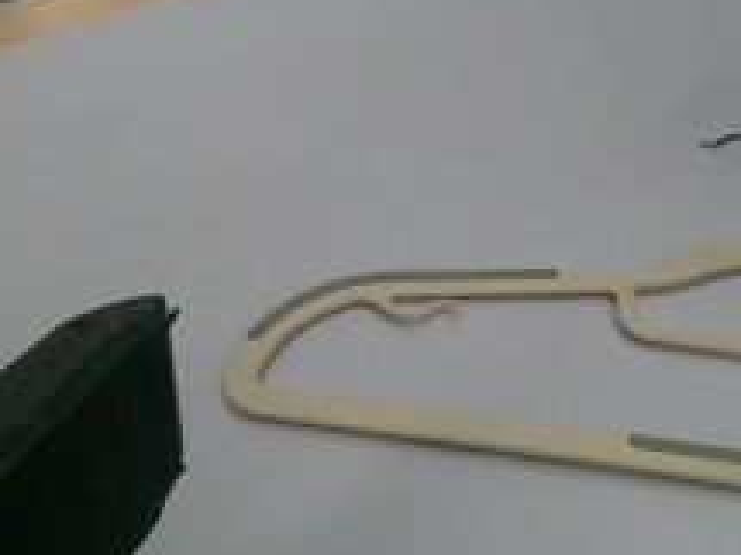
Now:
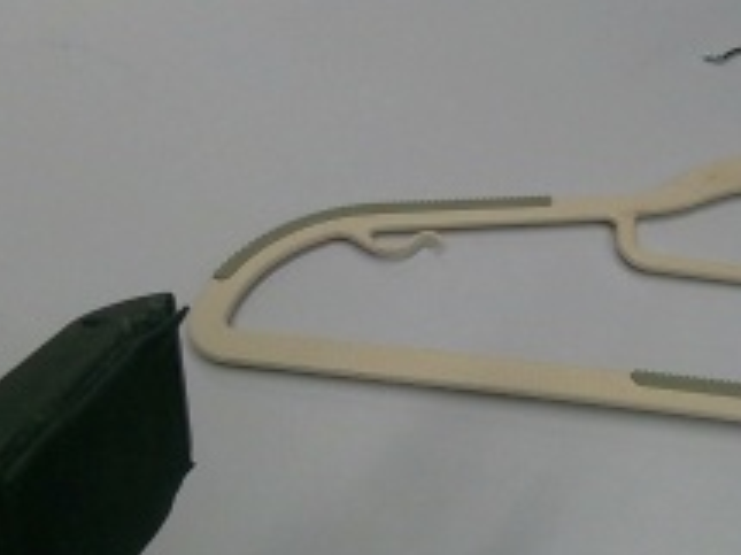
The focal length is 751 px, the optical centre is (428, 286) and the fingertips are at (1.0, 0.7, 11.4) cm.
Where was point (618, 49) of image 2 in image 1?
[620, 135]
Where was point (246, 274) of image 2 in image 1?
[276, 334]
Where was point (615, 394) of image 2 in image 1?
[613, 456]
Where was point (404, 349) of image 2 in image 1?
[422, 409]
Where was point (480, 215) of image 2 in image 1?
[493, 285]
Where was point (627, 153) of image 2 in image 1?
[628, 231]
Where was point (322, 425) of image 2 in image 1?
[345, 477]
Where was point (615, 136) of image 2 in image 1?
[616, 215]
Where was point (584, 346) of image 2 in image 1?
[586, 410]
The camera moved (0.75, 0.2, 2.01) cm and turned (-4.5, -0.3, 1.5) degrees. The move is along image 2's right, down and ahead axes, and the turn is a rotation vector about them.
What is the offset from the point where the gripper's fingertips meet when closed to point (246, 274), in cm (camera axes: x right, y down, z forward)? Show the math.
Same point in image 1: (276, 334)
Lens distortion: small
Corrected for the turn = (276, 334) rotated by (4.5, 0.3, -1.5) degrees = (281, 279)
Parallax in x = 281 - 246 = 35 px
Pixels from centre = 281 - 428 = -147 px
Depth = (focal length * move right - pixels from centre * move ahead) / parallax = (751 * 0.75 - (-147) * 2.01) / 35 = (563.25 - (-295.47)) / 35 = 858.72 / 35 = 24.5 cm
Right of the camera = (x - centre x) * depth / focal length = (246 - 428) * 24.5 / 751 = -5.9 cm
Down from the camera = (y - centre y) * depth / focal length = (274 - 286) * 24.5 / 751 = -0.4 cm
Offset = (right, down, depth) - fingertips = (-5.9, -0.4, 24.5) - (1.0, 0.7, 11.4) = (-6.9, -1.1, 13.1) cm
Between the fingers? no
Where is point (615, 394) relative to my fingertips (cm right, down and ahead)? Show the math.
Same point in image 1: (613, 456)
Lens distortion: small
Corrected for the turn = (613, 456) rotated by (4.5, 0.3, -1.5) degrees = (618, 390)
Parallax in y = 390 - 394 = -4 px, too small to triangulate
Estimated depth: about 21.6 cm
Right of the camera = (x - centre x) * depth / focal length = (615 - 428) * 21.6 / 751 = 5.4 cm
Down from the camera = (y - centre y) * depth / focal length = (394 - 286) * 21.6 / 751 = 3.1 cm
Offset = (right, down, depth) - fingertips = (5.4, 3.1, 21.6) - (1.0, 0.7, 11.4) = (4.4, 2.4, 10.2) cm
Between the fingers? no
